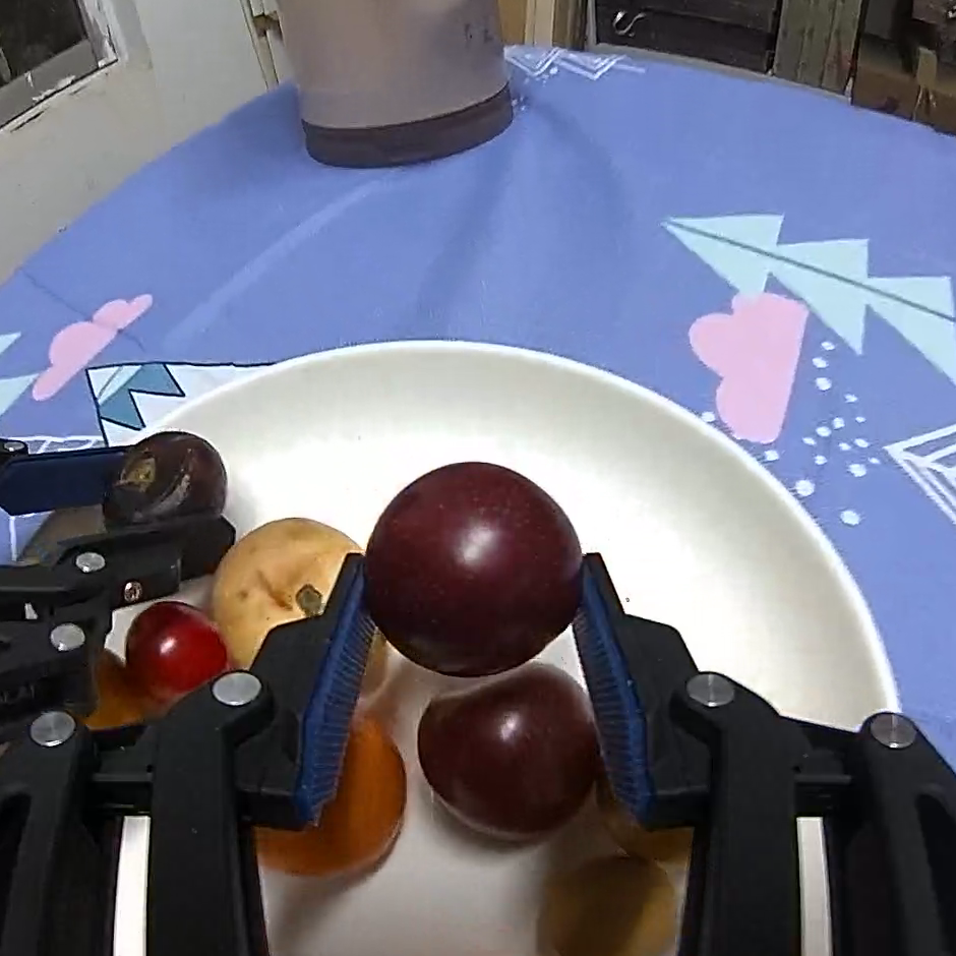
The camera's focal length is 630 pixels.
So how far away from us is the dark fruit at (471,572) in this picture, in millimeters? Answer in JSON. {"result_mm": 97}
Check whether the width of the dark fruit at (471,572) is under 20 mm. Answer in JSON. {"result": false}
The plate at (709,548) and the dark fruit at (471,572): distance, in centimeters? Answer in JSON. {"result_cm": 9.4}
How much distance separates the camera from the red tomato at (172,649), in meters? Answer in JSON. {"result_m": 0.143}
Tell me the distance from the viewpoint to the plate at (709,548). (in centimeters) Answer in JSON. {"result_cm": 16.2}
